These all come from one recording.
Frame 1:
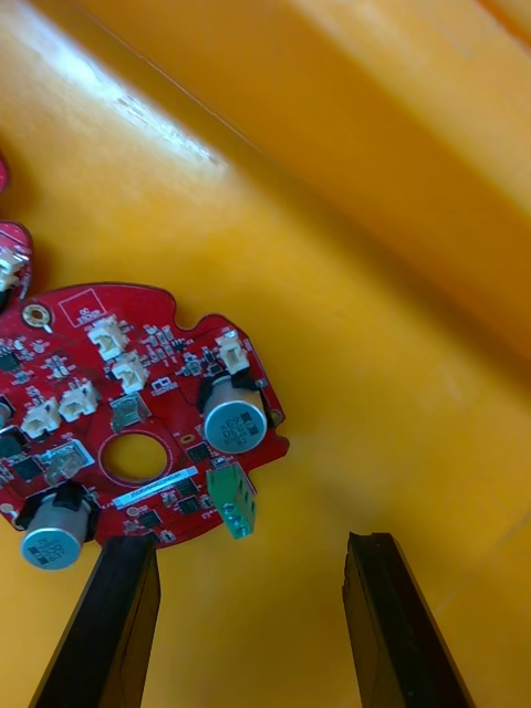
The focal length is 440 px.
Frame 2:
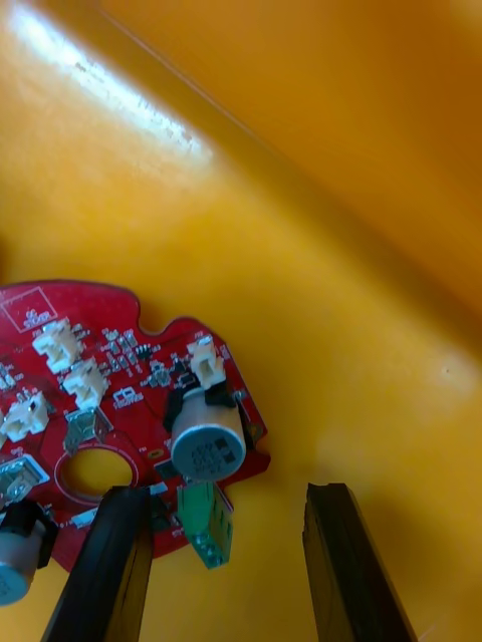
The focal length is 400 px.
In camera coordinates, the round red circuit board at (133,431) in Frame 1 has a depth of 12.4 centimetres.
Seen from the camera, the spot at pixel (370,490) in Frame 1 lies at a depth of 14.4 centimetres.
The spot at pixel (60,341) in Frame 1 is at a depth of 11.1 centimetres.
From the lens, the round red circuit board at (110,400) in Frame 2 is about 9.4 centimetres away.
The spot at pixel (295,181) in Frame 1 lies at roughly 11.7 centimetres from the camera.
